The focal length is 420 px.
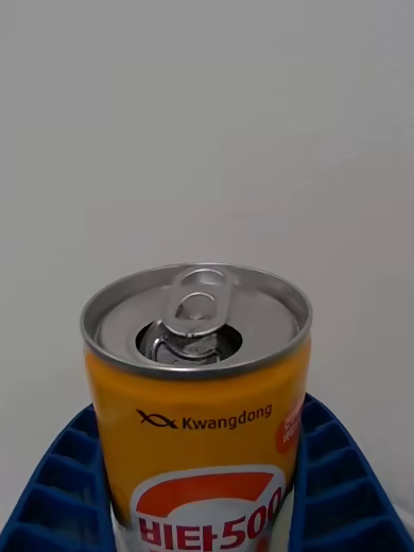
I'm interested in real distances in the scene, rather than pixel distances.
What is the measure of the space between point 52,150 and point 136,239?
6.2cm

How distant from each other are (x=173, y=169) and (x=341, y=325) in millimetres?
107

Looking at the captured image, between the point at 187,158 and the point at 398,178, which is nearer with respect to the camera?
the point at 398,178

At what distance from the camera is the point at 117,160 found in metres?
0.201

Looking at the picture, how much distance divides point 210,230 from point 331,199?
57 mm

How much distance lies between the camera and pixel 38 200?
0.224 meters

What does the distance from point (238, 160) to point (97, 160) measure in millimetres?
71

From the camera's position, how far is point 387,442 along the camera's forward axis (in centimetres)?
20.9

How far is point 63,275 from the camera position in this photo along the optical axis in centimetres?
24.0

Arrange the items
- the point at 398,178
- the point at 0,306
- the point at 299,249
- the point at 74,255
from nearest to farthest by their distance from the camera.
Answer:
the point at 398,178
the point at 299,249
the point at 74,255
the point at 0,306

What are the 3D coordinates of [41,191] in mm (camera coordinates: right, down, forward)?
(-89, -46, 221)

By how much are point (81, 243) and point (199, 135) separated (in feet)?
0.293

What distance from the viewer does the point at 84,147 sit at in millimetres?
203

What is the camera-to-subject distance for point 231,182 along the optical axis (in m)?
0.189

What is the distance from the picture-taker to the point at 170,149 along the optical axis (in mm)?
192

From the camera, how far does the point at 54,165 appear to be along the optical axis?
0.212m

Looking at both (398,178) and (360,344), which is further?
(360,344)

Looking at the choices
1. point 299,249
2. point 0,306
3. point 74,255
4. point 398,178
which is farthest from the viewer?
point 0,306

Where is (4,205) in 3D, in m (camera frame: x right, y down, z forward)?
(-0.115, -0.040, 0.234)

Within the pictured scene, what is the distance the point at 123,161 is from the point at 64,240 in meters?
0.060

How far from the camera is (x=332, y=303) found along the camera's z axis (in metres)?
0.194

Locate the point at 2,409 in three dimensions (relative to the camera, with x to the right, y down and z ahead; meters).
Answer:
(-0.153, 0.100, 0.310)

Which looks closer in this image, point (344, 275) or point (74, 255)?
point (344, 275)
